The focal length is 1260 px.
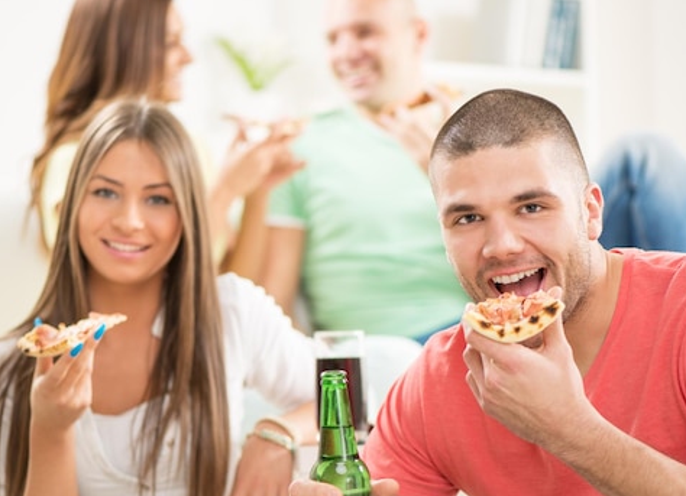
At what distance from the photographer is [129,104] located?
95.7 inches

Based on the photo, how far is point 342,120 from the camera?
3650mm

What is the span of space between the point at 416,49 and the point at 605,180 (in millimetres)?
870

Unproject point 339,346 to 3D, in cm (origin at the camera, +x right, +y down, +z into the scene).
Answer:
(-1, 16, 211)

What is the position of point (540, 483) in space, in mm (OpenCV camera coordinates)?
(255, 305, 1620)

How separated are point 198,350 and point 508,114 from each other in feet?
3.05

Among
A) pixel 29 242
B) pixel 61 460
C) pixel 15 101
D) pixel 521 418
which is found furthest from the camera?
pixel 15 101

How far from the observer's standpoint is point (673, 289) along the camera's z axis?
5.27ft

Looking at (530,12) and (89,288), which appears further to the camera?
(530,12)

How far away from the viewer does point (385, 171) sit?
11.5ft

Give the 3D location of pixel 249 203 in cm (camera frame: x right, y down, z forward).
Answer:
(-24, -12, 327)

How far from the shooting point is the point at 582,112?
4859 millimetres

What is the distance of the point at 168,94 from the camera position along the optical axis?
335 centimetres

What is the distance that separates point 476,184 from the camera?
161cm

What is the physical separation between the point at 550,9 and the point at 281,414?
108 inches

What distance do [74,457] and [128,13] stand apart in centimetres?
153

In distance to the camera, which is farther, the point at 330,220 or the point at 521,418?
the point at 330,220

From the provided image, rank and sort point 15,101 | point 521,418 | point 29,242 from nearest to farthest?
1. point 521,418
2. point 29,242
3. point 15,101

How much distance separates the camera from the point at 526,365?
4.38 feet

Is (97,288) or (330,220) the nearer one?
(97,288)

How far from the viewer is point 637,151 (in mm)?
3154

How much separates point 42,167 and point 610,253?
1708 mm

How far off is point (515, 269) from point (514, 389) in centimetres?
28
